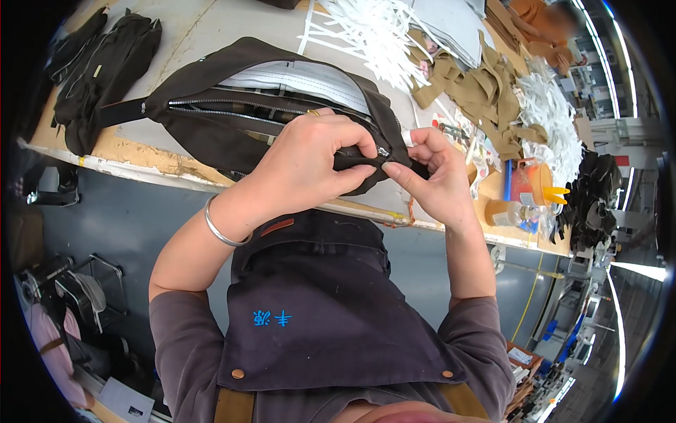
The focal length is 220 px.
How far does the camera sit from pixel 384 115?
0.203 meters

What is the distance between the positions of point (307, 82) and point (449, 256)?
28.1 centimetres

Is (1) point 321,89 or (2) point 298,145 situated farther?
(1) point 321,89

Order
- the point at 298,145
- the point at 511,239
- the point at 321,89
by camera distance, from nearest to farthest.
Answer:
the point at 298,145, the point at 321,89, the point at 511,239

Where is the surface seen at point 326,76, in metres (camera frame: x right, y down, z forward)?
(-0.014, -0.135, 0.195)

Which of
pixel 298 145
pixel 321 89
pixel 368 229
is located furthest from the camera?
pixel 368 229

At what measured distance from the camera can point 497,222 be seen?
0.418 meters

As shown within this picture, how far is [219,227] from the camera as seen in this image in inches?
6.72

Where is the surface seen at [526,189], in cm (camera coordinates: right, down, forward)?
(50.1, -4.9, 42.3)

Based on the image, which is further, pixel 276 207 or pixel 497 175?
pixel 497 175

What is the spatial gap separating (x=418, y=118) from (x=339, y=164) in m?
0.275

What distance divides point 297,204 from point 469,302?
291mm

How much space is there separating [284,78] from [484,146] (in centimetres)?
50.8

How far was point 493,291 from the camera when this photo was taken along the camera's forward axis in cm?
26.5

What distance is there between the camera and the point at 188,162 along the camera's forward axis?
26.9 cm

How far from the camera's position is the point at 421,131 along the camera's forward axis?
204mm

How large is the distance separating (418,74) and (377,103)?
0.286 metres

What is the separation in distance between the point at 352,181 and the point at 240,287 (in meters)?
0.175

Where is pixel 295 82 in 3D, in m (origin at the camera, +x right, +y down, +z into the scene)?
(-0.044, -0.122, 0.184)

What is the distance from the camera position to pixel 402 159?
22.0 centimetres

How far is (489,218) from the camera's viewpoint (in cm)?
44.3

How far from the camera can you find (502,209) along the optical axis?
409 mm
